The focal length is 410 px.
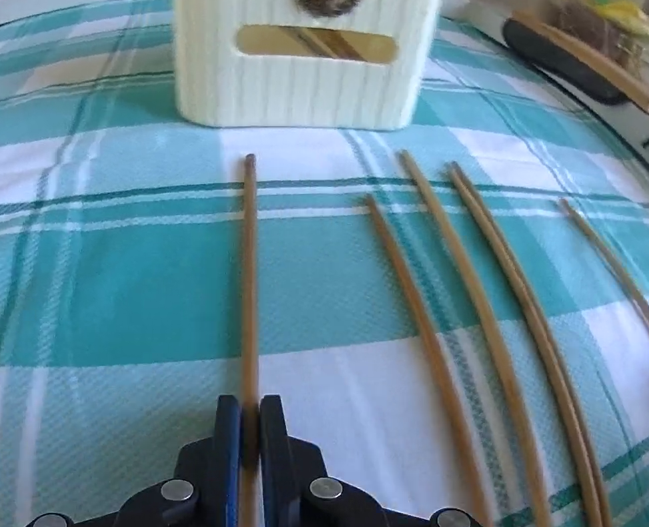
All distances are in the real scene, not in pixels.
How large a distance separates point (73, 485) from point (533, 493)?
153 millimetres

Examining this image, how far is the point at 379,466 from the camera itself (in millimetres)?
118

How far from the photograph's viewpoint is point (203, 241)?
0.558 feet

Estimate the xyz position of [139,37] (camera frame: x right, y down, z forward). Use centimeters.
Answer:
(-18.5, -25.3, 36.6)

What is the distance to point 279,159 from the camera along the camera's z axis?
22.2cm

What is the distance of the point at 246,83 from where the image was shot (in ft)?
0.726

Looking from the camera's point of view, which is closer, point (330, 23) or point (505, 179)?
point (330, 23)

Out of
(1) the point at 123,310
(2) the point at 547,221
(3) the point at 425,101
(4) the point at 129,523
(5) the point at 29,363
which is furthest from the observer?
(3) the point at 425,101

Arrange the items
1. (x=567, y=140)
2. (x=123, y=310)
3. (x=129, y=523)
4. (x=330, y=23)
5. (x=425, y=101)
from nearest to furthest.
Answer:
1. (x=129, y=523)
2. (x=123, y=310)
3. (x=330, y=23)
4. (x=425, y=101)
5. (x=567, y=140)

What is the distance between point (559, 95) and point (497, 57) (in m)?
0.118

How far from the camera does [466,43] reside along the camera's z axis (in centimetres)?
54.3

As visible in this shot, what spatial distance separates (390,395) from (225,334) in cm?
6.2

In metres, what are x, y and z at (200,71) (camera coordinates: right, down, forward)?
(-0.066, -0.112, 0.211)

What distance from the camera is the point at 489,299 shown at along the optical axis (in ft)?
0.579

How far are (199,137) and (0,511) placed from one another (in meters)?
0.213

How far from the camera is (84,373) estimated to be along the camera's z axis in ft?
0.389

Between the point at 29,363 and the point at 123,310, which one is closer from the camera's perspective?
the point at 29,363

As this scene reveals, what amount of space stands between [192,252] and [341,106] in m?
0.141

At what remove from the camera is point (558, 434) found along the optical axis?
13.5 cm

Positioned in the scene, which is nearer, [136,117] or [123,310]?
[123,310]

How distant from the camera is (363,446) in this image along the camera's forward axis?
12.2cm

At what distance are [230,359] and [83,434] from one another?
2.20 inches

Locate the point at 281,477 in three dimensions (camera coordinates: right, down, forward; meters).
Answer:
(-0.007, 0.044, 0.076)
